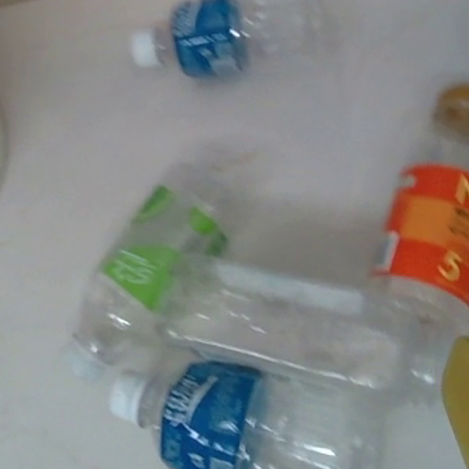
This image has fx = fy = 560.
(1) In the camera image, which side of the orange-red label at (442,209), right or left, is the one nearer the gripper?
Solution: Left
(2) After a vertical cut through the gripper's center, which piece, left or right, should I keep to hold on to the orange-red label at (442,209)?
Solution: Right
